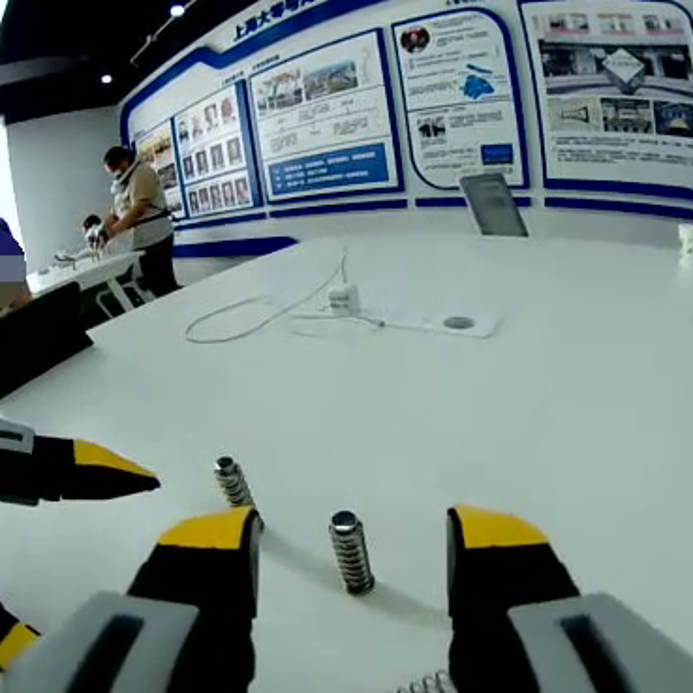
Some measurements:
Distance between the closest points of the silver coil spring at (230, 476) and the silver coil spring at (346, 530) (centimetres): 7.0
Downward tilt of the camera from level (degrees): 24
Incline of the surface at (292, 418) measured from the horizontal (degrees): 0
